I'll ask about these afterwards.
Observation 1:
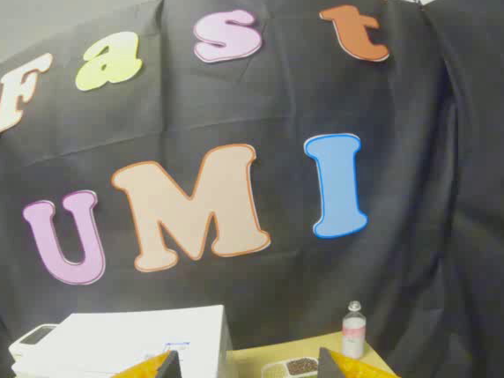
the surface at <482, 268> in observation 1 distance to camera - 60 cm
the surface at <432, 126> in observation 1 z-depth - 71 cm
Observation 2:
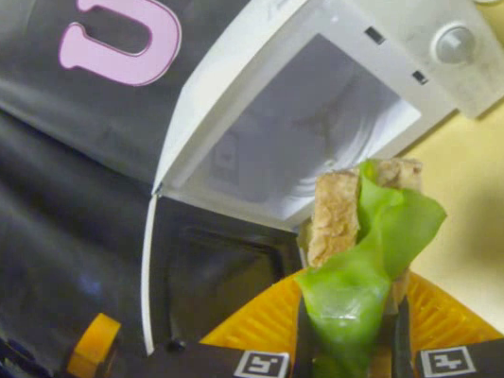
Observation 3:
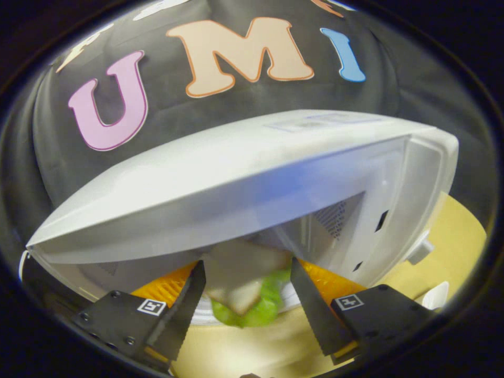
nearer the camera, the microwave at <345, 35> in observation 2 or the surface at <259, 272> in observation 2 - the microwave at <345, 35> in observation 2
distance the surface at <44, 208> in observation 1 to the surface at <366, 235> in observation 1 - 93 cm
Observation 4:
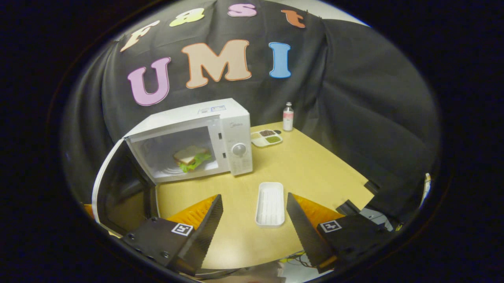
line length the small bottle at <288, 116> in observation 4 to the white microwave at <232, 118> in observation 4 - 46 cm
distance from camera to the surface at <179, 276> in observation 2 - 34 cm
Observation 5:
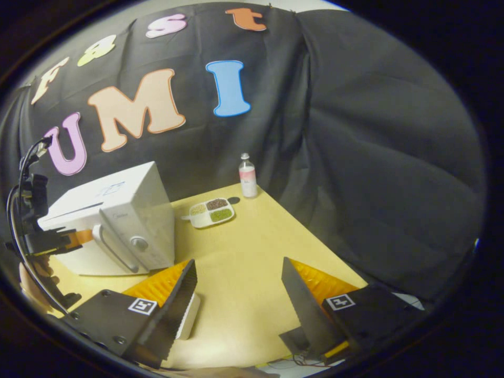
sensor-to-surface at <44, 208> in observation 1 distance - 66 cm
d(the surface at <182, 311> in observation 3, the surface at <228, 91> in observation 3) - 45 cm
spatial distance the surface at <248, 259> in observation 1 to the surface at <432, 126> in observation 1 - 71 cm
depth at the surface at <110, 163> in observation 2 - 91 cm
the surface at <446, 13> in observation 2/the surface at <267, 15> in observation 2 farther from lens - the surface at <267, 15> in observation 2
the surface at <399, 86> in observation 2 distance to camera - 26 cm
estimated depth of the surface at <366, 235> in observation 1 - 73 cm
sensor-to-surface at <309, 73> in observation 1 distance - 71 cm
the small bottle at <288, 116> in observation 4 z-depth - 68 cm
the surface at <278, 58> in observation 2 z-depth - 24 cm
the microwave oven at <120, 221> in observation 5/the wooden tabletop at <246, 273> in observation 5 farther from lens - the wooden tabletop
